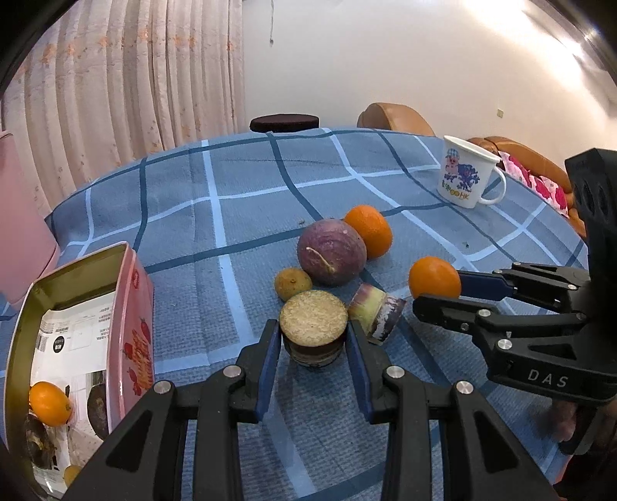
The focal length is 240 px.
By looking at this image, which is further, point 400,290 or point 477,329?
point 400,290

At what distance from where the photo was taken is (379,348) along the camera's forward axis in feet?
0.305

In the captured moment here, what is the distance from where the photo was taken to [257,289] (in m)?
0.179

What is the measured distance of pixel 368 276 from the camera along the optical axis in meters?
0.194

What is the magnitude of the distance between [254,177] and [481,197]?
0.381 metres

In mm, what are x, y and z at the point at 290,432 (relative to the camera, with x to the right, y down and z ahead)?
(-11, 90, 105)

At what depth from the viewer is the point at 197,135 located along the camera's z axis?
4.724ft

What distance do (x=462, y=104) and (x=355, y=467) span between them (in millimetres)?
2982

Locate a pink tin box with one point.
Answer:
[77,366]

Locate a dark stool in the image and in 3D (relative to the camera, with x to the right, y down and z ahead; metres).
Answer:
(284, 122), at (-0.214, -1.170, 1.682)

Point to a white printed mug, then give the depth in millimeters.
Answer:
(465, 174), 274 millimeters

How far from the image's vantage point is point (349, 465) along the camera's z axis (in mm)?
90

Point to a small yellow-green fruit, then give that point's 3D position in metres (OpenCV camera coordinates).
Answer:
(292,284), at (-0.012, 0.013, 0.159)

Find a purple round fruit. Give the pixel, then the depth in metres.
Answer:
(331,253), 0.153 metres

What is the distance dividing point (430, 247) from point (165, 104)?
1.515m

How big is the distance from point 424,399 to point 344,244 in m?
0.111

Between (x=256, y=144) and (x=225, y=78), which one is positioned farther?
(x=225, y=78)

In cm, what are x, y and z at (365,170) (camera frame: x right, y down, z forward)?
(8.7, -15.2, 35.2)

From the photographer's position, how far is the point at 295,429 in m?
0.106

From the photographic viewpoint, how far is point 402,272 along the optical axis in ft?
0.649

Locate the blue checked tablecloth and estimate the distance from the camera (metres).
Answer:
[231, 181], 0.299 metres

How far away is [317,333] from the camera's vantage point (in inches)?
4.27
